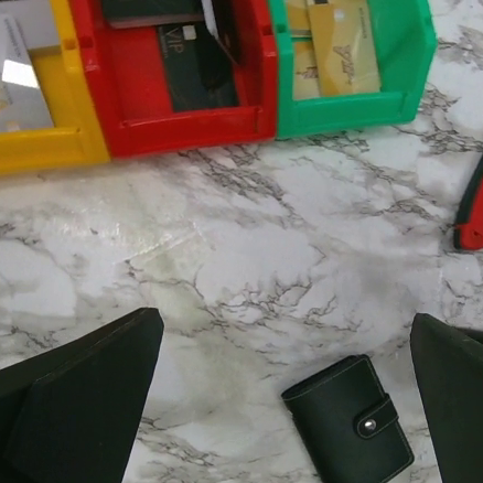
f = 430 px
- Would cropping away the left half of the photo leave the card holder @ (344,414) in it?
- Yes.
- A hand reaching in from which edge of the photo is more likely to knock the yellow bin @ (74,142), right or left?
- Left.
